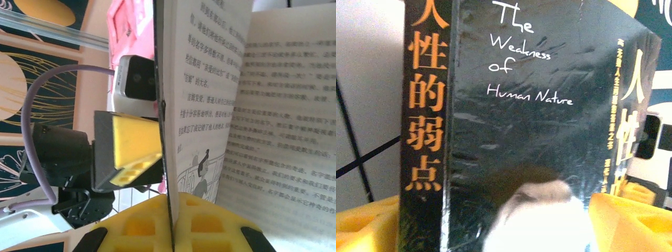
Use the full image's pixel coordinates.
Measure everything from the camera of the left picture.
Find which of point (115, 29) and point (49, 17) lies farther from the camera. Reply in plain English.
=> Point (49, 17), by depth.
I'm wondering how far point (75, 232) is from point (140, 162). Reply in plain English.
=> Around 827 mm, point to point.
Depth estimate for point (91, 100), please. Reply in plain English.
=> 842 mm.
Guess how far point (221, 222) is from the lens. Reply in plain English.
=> Roughly 66 mm from the viewpoint.
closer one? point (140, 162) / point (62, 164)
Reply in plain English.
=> I'd say point (140, 162).
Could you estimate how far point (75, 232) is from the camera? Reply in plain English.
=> 787 mm or so.
